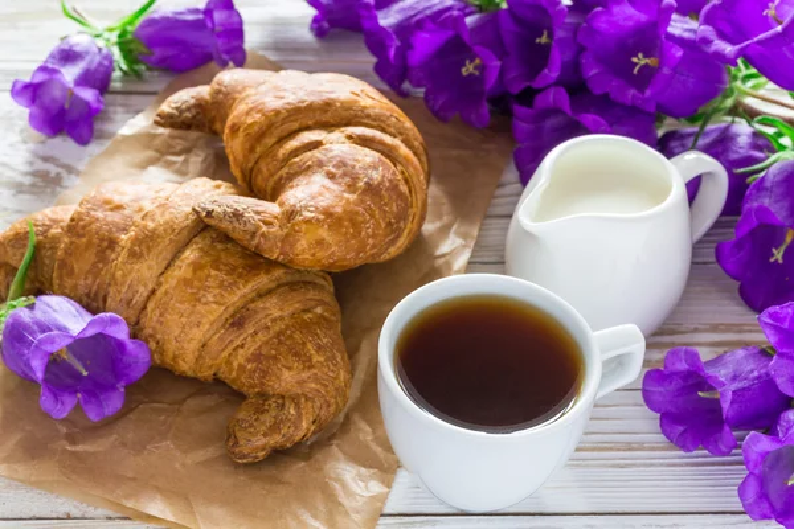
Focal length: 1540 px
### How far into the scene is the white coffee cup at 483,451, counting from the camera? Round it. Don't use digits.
Fifty-five centimetres.

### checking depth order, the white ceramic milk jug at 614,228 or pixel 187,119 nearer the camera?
The white ceramic milk jug at 614,228.

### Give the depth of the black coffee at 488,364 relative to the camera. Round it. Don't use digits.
Fifty-nine centimetres.

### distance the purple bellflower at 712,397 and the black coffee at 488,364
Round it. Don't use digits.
Ten centimetres.

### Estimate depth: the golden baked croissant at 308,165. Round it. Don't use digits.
Sixty-five centimetres.

